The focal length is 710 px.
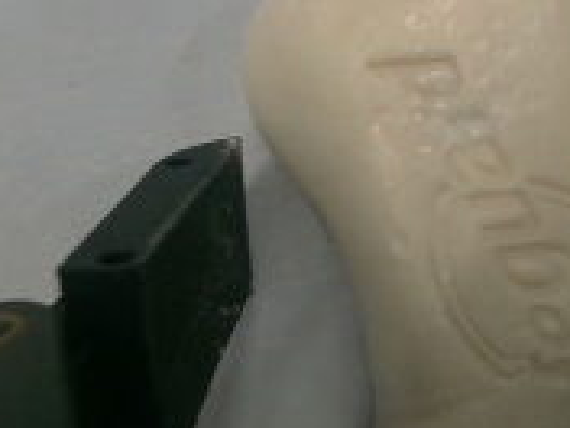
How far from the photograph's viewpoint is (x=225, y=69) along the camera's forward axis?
0.12 m

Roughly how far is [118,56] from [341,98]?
47mm

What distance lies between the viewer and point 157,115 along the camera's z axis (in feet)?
0.39

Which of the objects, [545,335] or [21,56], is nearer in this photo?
[545,335]

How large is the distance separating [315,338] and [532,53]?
0.06 m

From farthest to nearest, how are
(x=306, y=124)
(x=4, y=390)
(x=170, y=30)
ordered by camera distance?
(x=170, y=30), (x=306, y=124), (x=4, y=390)

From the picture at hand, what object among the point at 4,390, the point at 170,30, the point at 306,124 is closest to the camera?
the point at 4,390

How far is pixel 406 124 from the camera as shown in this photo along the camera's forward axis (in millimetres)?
85

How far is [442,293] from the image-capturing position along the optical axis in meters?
0.07

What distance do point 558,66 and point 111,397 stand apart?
0.206 ft

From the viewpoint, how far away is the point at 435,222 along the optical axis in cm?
7.5

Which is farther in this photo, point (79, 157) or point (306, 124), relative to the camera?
point (79, 157)

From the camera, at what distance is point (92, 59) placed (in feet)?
0.39

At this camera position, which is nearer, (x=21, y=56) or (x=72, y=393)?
(x=72, y=393)

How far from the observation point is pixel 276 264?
0.11 meters

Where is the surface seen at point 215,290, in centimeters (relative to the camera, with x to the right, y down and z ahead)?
(-0.8, 0.9, 9.1)

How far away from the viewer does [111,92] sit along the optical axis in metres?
0.12

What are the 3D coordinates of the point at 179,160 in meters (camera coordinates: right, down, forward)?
(-0.013, -0.007, 0.097)

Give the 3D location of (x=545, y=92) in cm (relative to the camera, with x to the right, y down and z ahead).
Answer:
(3.1, -1.4, 7.9)

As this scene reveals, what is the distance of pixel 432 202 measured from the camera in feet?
0.25

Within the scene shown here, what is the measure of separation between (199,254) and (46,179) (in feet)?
0.14

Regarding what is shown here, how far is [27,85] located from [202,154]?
0.133ft
